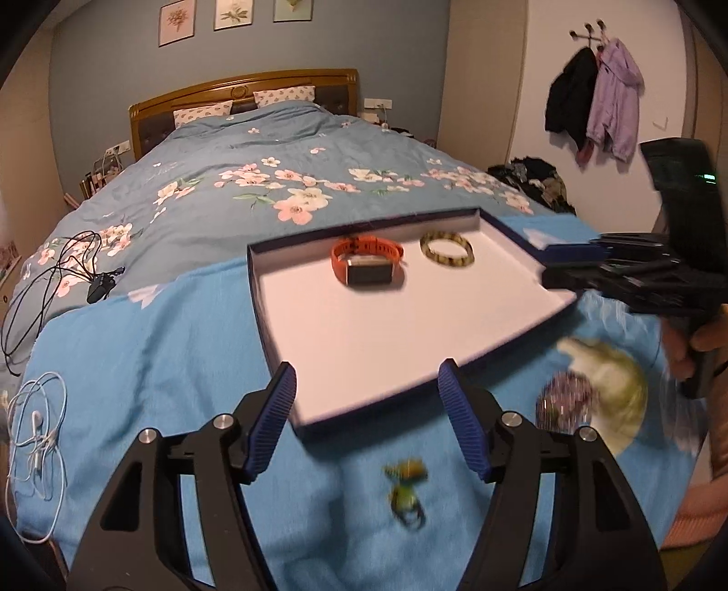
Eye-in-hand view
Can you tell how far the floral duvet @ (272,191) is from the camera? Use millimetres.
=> 529 millimetres.
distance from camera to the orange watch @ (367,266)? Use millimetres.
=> 246 millimetres.
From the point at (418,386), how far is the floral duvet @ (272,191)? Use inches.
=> 20.1 inches.
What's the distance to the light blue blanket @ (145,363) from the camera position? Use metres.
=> 0.169 metres.
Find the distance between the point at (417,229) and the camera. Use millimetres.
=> 323 millimetres.
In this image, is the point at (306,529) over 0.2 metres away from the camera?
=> No.
